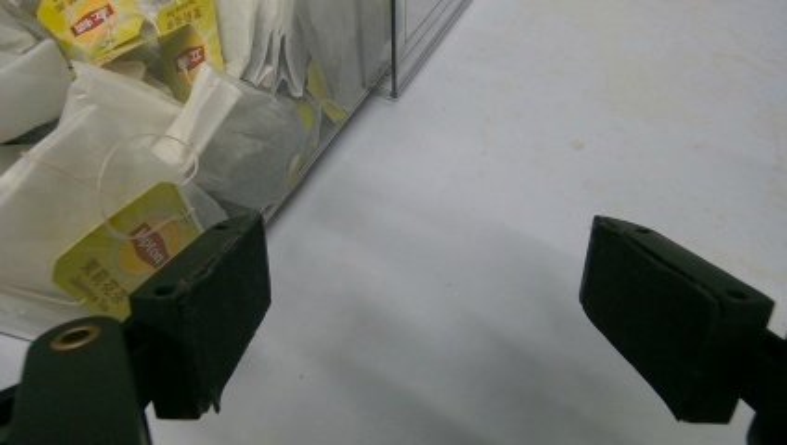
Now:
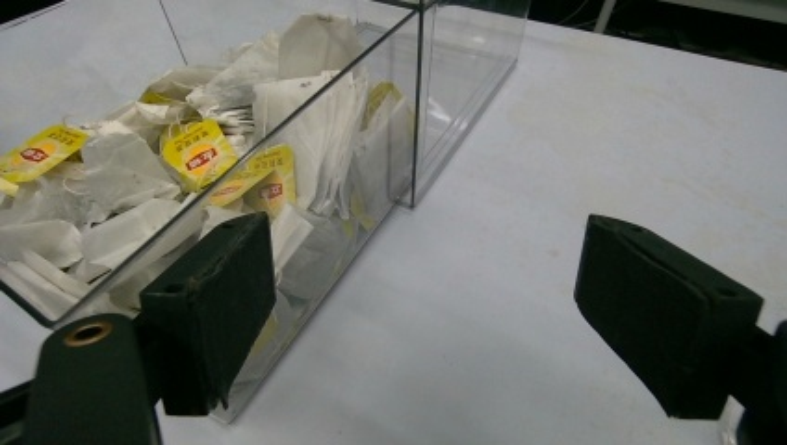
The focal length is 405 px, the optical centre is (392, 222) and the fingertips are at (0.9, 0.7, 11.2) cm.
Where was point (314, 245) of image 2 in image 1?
[255, 132]
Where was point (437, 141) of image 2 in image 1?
[423, 20]
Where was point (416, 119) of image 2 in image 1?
out of view
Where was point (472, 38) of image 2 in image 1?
out of view
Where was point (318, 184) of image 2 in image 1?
[253, 41]
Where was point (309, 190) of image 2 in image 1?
[240, 50]
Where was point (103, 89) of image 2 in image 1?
out of view
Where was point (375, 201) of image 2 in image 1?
[342, 79]
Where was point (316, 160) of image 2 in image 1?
[247, 6]
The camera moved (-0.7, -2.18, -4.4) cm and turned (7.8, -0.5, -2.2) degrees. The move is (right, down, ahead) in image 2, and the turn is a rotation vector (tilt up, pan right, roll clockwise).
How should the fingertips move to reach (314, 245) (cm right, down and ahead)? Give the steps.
In image 1: (255, 132)
Lens distortion: small
Corrected for the turn = (255, 132) rotated by (-7.8, 0.5, 2.2) degrees = (264, 184)
Shift in y = 184 - 245 = -61 px
Pixels from centre = 184 - 222 = -38 px
Depth = (focal length · move down - pixels from centre · move ahead) / shift = (405 · (-2.18) - (-38) · (-4.4)) / (-61) = (-882.9 - 167.2) / (-61) = -1050.1 / (-61) = 17.2 cm
Right of the camera = (x - centre x) · depth / focal length = (314 - 392) · 17.2 / 405 = -3.3 cm
Down from the camera = (y - centre y) · depth / focal length = (245 - 222) · 17.2 / 405 = 1.0 cm
Offset = (right, down, depth) - fingertips = (-3.3, 1.0, 17.2) - (0.9, 0.7, 11.2) = (-4.2, 0.3, 6.0) cm
Would the fingertips close on that exact spot? no
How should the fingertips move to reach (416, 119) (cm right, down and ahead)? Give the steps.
In image 1: out of view, so can't triangulate
Depth ≈ 18.0 cm
Right of the camera = (x - centre x) · depth / focal length = (416 - 392) · 18.0 / 405 = 1.1 cm
Down from the camera = (y - centre y) · depth / focal length = (119 - 222) · 18.0 / 405 = -4.6 cm
Offset = (right, down, depth) - fingertips = (1.1, -4.6, 18.0) - (0.9, 0.7, 11.2) = (0.2, -5.3, 6.8) cm
Would the fingertips close on that exact spot? no
